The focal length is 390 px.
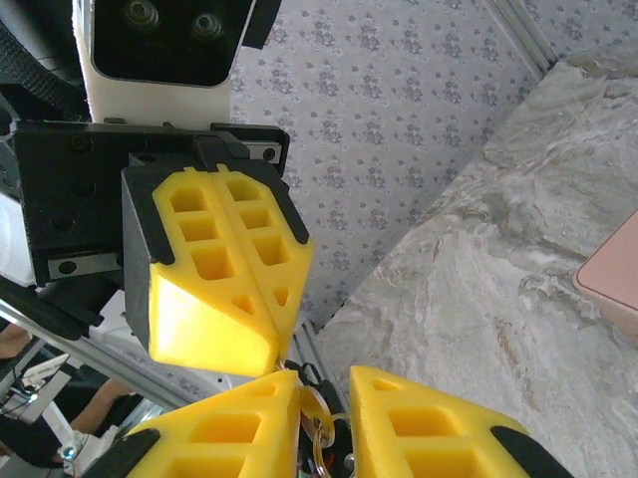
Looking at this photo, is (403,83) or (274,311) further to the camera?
(403,83)

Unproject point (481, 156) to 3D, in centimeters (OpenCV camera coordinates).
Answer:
(30.1, -15.4, 72.3)

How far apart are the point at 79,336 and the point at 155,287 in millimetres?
398

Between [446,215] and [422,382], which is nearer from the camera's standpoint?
[422,382]

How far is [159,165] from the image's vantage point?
0.403 feet

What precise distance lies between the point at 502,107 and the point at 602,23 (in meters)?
0.207

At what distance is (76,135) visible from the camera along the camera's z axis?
0.392 feet

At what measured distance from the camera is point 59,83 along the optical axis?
6.71 inches

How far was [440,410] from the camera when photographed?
0.070 m

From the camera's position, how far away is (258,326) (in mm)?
99

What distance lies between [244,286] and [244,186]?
0.041 meters

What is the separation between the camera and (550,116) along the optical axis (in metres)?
0.643

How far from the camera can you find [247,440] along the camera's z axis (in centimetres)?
7.4

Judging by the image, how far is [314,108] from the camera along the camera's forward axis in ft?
2.403

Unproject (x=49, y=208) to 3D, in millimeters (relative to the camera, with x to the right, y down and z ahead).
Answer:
(-90, -10, 128)

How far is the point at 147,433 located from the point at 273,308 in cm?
4.6

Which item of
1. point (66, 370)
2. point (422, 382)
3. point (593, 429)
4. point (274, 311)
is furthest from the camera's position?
point (66, 370)
